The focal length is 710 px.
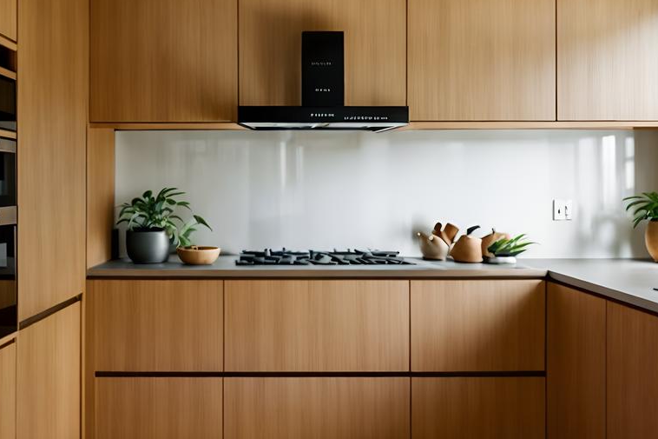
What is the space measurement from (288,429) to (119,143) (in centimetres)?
155

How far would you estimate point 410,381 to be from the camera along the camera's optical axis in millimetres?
2952

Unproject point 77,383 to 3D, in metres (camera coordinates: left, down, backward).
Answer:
(1.01, 0.66, -2.93)

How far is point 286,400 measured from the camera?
297 centimetres

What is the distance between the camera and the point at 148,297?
9.76ft

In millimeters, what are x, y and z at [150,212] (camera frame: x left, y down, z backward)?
(805, -35, -3243)

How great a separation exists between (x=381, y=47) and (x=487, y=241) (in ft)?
3.29

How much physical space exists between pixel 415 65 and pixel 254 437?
1.72 m

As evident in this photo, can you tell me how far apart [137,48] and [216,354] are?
4.44 feet

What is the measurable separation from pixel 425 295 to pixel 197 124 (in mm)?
1233

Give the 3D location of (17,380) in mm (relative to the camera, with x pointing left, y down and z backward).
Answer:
(996, 512, -2340)

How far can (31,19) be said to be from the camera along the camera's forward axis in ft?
7.95

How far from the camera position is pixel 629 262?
3236 mm

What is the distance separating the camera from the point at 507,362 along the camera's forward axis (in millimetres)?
2944

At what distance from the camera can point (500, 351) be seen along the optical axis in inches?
116

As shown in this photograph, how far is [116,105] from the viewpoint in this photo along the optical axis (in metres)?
3.09

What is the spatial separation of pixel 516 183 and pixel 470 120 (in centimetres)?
52

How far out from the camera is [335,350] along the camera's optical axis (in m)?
2.96
